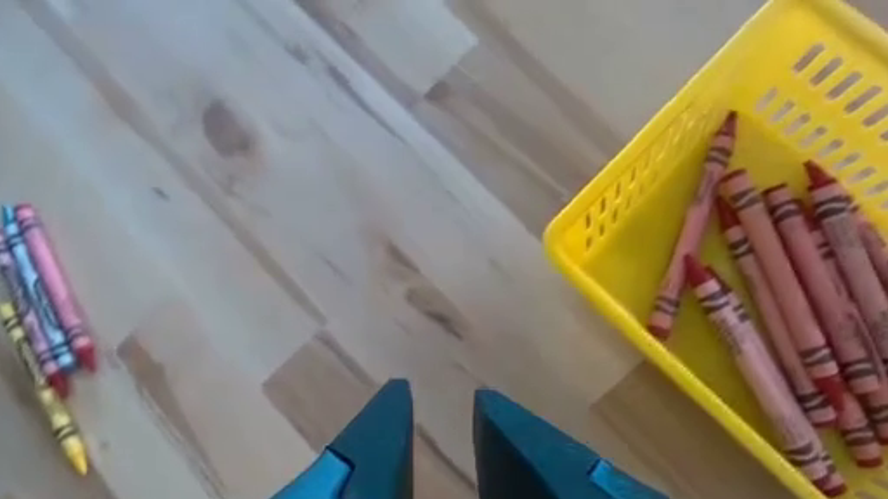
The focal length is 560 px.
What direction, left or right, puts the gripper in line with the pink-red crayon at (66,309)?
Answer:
Left
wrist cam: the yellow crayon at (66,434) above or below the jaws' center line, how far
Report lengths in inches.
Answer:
Down by 4 inches
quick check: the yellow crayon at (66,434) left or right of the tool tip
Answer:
Left
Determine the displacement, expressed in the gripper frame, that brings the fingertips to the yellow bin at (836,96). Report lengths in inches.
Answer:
Right by 5 inches / up by 2 inches / forward by 4 inches
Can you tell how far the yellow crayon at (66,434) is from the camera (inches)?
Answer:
Approx. 10 inches
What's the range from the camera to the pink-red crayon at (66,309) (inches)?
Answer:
Approx. 11 inches
